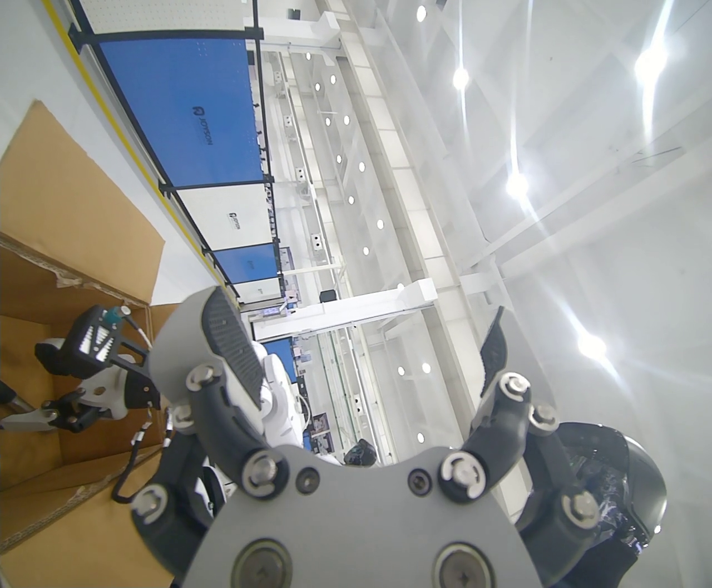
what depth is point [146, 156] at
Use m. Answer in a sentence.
The z-distance from the camera to point [146, 156] is 2.20 metres.

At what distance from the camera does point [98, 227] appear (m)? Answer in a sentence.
The distance between the camera and point [98, 227] comes out to 0.30 metres.

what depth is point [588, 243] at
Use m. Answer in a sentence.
Measured from the camera, point [588, 243] is 3.46 metres away.

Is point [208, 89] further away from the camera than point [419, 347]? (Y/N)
N

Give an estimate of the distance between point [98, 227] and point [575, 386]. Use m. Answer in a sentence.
Measured point to point, point [98, 227] and point [575, 386] are 5.25 metres apart.

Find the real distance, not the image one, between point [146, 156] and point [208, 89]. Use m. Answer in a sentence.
Point [146, 156] and point [208, 89] are 0.86 metres apart.

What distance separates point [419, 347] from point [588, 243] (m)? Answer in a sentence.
The vector from point [419, 347] to point [588, 243] has a length of 3.79 metres.

